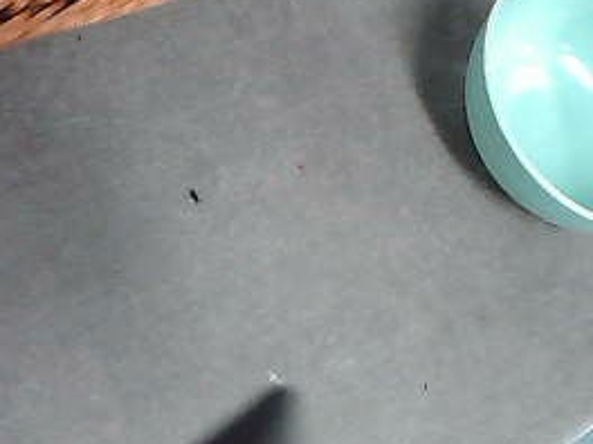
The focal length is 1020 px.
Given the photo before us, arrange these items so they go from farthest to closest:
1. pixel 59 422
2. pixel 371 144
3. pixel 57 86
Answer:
pixel 371 144 > pixel 57 86 > pixel 59 422

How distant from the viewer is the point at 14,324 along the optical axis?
353 millimetres

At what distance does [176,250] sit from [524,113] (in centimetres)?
16.4

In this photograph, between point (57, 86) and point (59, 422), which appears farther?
point (57, 86)

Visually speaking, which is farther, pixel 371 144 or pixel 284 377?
pixel 371 144

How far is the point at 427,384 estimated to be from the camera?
390mm

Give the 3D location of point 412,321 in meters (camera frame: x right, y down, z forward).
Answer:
(0.044, 0.039, 0.395)

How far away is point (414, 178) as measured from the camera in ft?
1.357

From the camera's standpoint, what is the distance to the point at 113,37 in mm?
390

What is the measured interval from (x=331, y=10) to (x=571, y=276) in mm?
152

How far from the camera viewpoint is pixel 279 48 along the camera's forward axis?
1.345 feet

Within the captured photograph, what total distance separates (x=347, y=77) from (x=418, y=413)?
13.8 cm

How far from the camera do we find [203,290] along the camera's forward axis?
1.228ft

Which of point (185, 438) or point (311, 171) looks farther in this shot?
point (311, 171)

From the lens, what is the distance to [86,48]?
386 millimetres

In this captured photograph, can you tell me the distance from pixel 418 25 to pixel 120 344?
18.3cm

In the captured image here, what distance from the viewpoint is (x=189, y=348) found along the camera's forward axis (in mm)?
367

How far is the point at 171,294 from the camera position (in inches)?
14.59

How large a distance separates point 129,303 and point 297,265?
6.2 cm

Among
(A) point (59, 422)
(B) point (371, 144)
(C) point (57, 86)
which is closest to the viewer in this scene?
(A) point (59, 422)

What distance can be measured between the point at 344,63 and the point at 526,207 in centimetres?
9.5

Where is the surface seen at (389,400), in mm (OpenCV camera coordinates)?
(35, 67, 384)

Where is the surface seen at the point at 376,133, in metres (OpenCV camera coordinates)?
(0.032, -0.036, 0.413)
